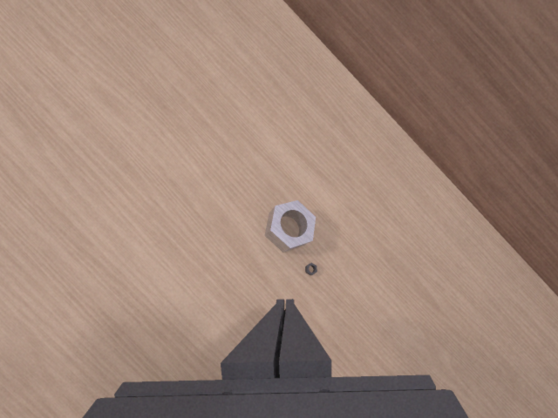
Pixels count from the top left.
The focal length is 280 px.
[request] Estimate depth: the nut at column 314, row 269.
[reply] That's 25.1 centimetres.
[request] Estimate depth: the point at column 167, row 366.
[reply] That's 20.1 centimetres.
[request] Estimate depth: the point at column 353, row 321.
[reply] That's 24.9 centimetres.
[request] Estimate depth: the point at column 547, row 205.
[reply] That's 43.6 centimetres.
[request] Estimate depth: the point at column 398, row 171.
[reply] That's 32.4 centimetres.
[request] Estimate depth: the point at column 218, row 57.
[reply] That's 29.7 centimetres.
[request] Let me know the depth of the point at column 392, row 417.
[reply] Close to 8.4 centimetres.
